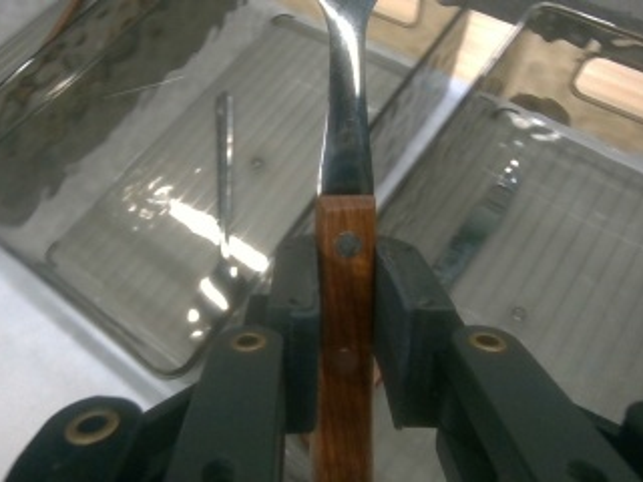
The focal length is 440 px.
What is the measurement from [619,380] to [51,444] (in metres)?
0.255

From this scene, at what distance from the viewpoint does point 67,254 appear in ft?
0.862

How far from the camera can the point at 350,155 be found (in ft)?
0.321

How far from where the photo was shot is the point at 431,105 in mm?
285

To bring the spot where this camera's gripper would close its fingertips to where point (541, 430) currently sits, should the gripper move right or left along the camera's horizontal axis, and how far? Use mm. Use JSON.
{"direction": "right", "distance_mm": 22}

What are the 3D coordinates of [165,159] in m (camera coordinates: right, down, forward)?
(-0.106, -0.055, 0.291)

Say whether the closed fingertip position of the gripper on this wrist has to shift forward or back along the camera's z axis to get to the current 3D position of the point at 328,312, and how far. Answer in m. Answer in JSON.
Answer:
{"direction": "back", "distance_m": 0.021}

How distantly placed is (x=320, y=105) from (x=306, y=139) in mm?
31

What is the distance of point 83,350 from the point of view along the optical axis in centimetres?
23.8

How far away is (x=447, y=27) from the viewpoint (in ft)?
0.756

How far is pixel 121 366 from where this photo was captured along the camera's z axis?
0.766 ft

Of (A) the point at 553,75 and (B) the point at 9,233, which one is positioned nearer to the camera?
(B) the point at 9,233

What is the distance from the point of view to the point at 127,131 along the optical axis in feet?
0.900

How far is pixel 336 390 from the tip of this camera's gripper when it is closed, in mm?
31

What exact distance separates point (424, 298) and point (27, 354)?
0.252 metres

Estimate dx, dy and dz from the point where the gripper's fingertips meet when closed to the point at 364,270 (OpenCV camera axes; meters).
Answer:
(0.005, -0.002, -0.021)

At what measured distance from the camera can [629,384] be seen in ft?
0.731

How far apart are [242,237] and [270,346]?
20.1 centimetres

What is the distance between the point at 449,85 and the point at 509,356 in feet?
0.875

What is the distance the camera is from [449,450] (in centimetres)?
7.1

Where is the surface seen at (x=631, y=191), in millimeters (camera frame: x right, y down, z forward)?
(187, -30, 269)

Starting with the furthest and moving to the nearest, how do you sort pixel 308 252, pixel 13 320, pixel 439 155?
pixel 13 320
pixel 439 155
pixel 308 252

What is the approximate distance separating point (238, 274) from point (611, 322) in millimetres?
205

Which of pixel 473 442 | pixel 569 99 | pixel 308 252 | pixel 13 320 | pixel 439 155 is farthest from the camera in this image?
pixel 569 99

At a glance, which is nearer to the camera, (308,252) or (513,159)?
(308,252)

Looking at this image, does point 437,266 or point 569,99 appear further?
point 569,99

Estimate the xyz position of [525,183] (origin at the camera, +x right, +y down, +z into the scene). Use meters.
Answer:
(0.125, -0.035, 0.274)
